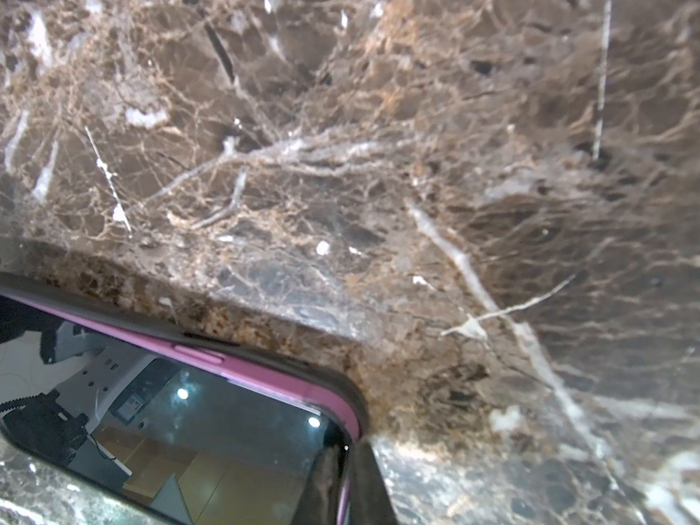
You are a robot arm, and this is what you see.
Prompt: What's the z-distance of the surface at column 666, row 80 from the camera? Tell me briefly.
Response: 0.075 metres, roughly.

Prompt: distance camera the surface at column 145, row 298
Tell me briefly.
Response: The camera is 0.121 metres from the surface at column 145, row 298.

Prompt: Straight-line distance, the surface at column 64, row 202 to the surface at column 175, row 414? Tell me briefly.
Response: They're about 0.081 metres apart.

